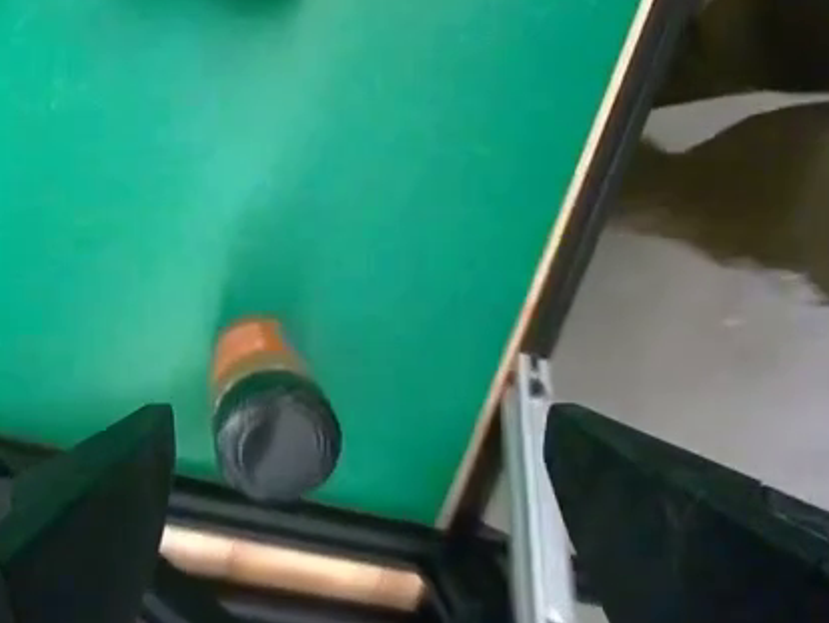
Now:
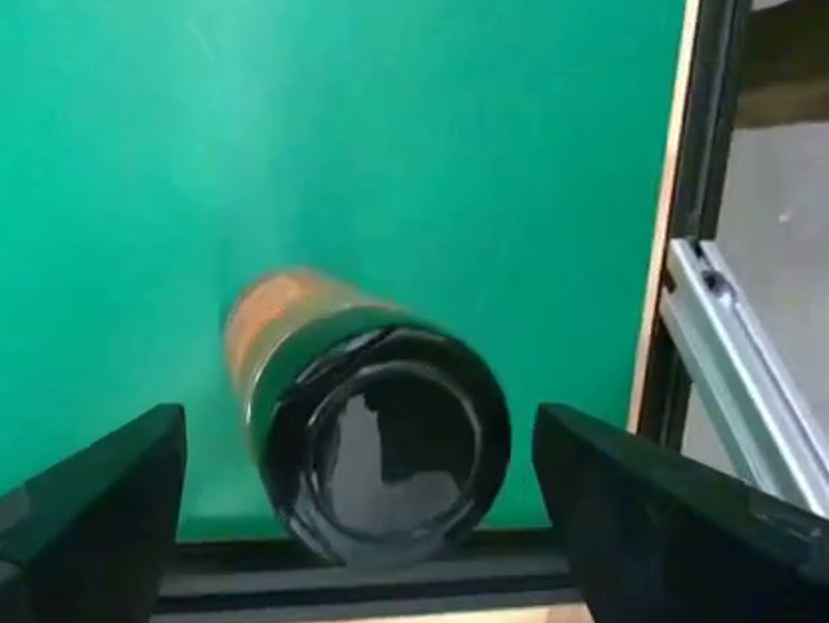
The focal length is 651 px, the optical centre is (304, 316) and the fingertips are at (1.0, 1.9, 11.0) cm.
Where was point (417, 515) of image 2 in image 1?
[284, 479]
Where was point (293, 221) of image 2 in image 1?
[276, 285]
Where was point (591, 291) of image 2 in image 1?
[459, 374]
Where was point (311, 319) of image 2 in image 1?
[259, 369]
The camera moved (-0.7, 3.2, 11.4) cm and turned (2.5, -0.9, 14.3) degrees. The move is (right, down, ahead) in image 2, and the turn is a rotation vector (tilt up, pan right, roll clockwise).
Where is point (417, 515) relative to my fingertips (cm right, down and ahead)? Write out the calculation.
In image 1: (284, 479)
Lens distortion: small
Corrected for the turn = (284, 479) rotated by (-2.5, 0.9, -14.3) degrees = (339, 508)
Parallax in x = 339 - 417 = -78 px
Pixels from centre = 339 - 304 = 35 px
Depth = (focal length * move right - pixels from centre * move ahead) / parallax = (651 * (-0.7) - 35 * 11.4) / (-78) = (-455.7 - 399) / (-78) = -854.7 / (-78) = 11.0 cm
Right of the camera = (x - centre x) * depth / focal length = (417 - 304) * 11.0 / 651 = 1.9 cm
Down from the camera = (y - centre y) * depth / focal length = (515 - 316) * 11.0 / 651 = 3.4 cm
From the fingertips = (right, down, depth) - fingertips = (1.9, 3.4, 11.0) - (1.0, 1.9, 11.0) = (0.9, 1.5, 0.0) cm
Between the fingers? maybe
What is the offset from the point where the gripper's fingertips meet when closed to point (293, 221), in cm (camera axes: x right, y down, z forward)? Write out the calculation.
In image 1: (276, 285)
Lens distortion: small
Corrected for the turn = (276, 285) rotated by (-2.5, 0.9, -14.3) degrees = (283, 320)
Parallax in y = 320 - 221 = 99 px
Pixels from centre = 320 - 316 = 4 px
Depth = (focal length * move down - pixels from centre * move ahead) / parallax = (651 * 3.2 - 4 * 11.4) / 99 = (2083.2 - 45.6) / 99 = 2037.6 / 99 = 20.6 cm
Right of the camera = (x - centre x) * depth / focal length = (293 - 304) * 20.6 / 651 = -0.3 cm
Down from the camera = (y - centre y) * depth / focal length = (221 - 316) * 20.6 / 651 = -3.0 cm
From the fingertips = (right, down, depth) - fingertips = (-0.3, -3.0, 20.6) - (1.0, 1.9, 11.0) = (-1.3, -4.9, 9.6) cm
Between the fingers? no
